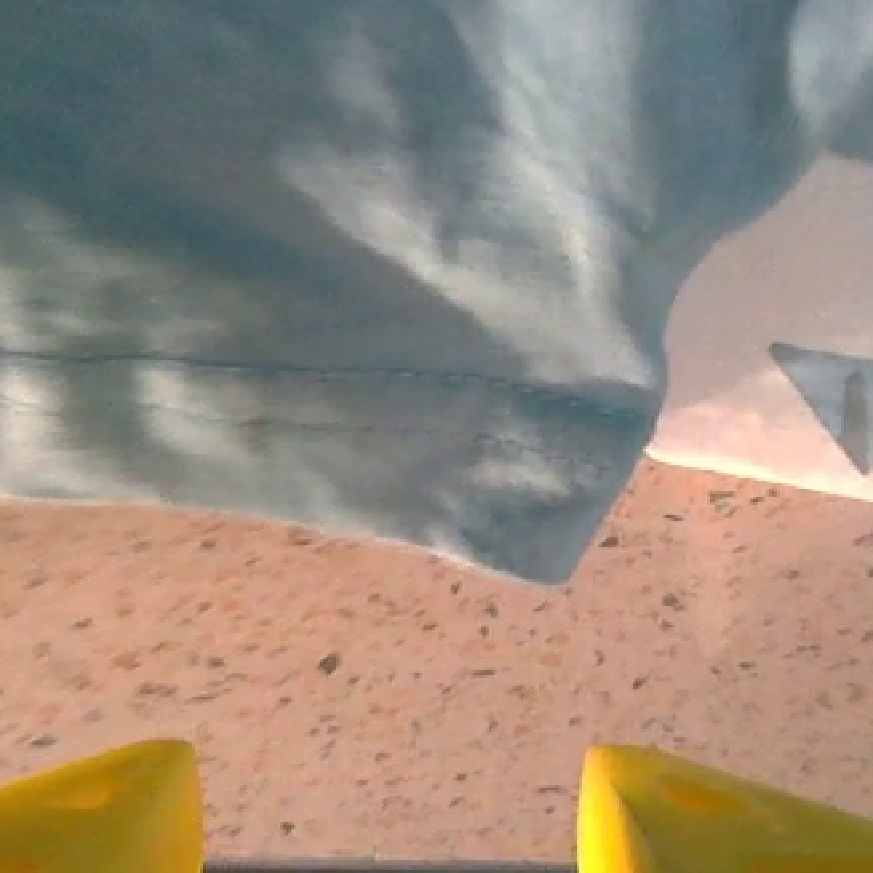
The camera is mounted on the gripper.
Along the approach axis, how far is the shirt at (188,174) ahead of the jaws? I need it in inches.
Along where the gripper points, the separation between its tips and the shirt at (188,174) is 1.1in.

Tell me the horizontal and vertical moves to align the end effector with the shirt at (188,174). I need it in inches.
Lining up the fingers on the shirt at (188,174) means moving them 0.7in to the left and 1.9in up.

